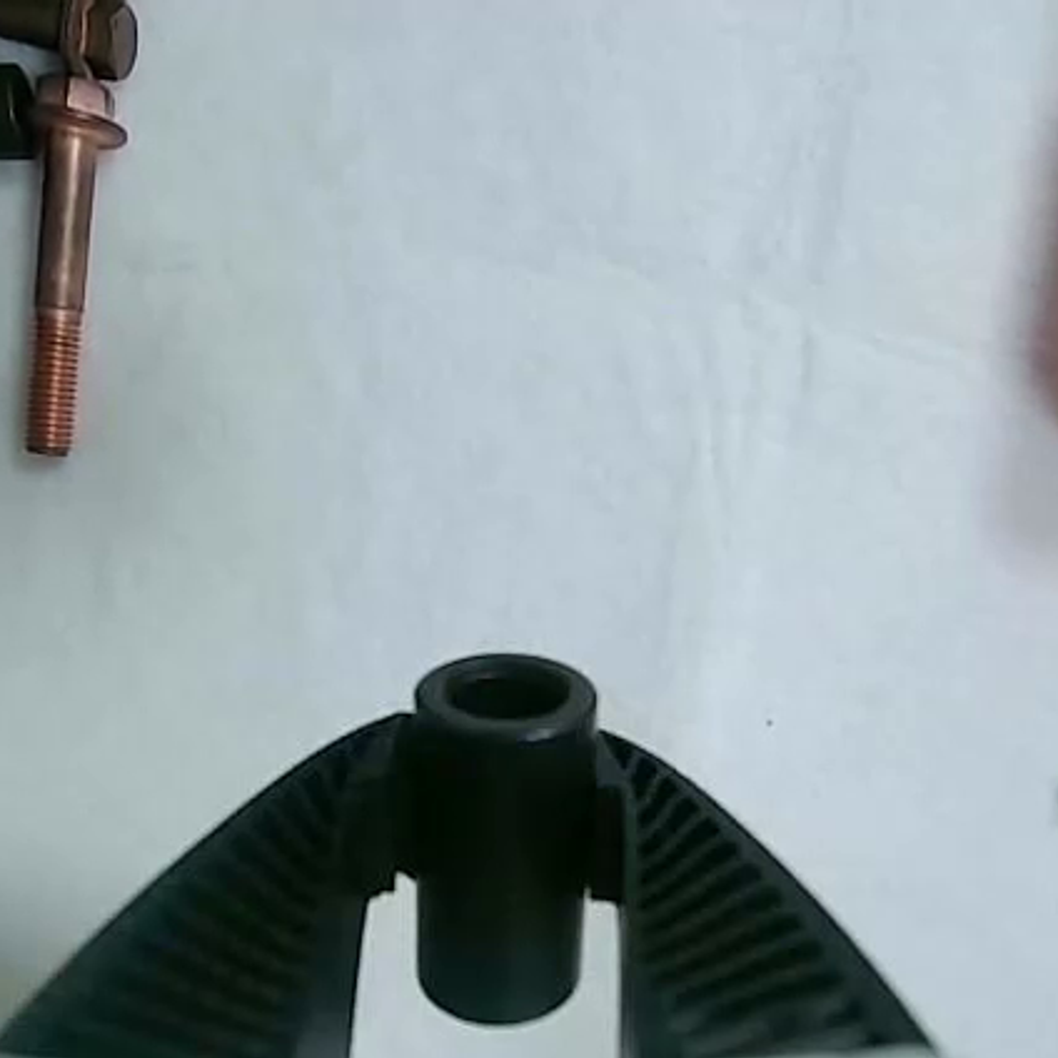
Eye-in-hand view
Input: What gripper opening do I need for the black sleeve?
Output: It measures about 0.8 in.
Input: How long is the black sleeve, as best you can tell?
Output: Around 1.7 in, longest side.
